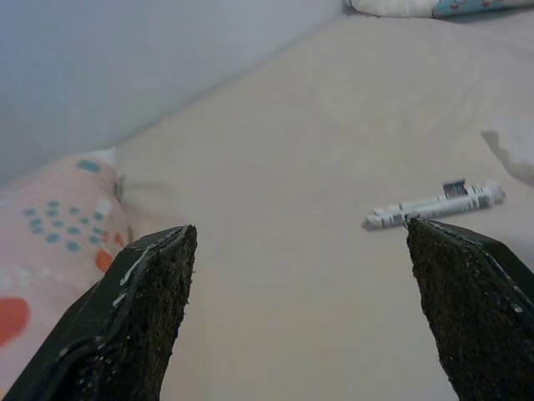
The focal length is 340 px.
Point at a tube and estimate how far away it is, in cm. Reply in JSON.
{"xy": [434, 205], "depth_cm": 38.7}
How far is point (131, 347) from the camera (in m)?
0.06
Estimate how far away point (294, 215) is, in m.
0.47
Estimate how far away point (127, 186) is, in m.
0.70
